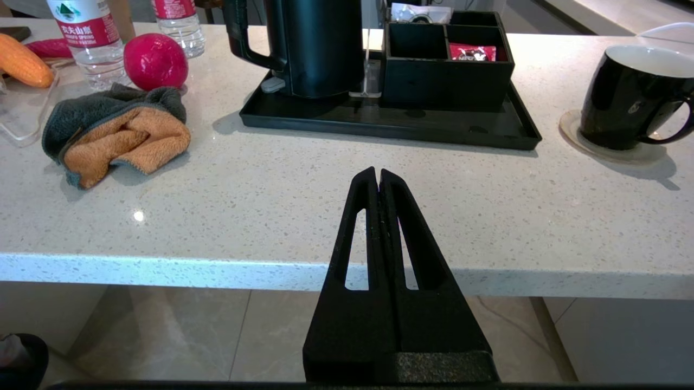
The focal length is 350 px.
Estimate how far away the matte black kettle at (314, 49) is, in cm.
44.4
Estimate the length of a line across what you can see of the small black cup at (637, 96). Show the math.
Real size ~ 11.5 cm
Edges: (637, 46), (637, 144)
Size in the image = 144 - 46 = 98 px
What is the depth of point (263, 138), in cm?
42.4
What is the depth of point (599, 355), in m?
0.88
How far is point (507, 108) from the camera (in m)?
0.48
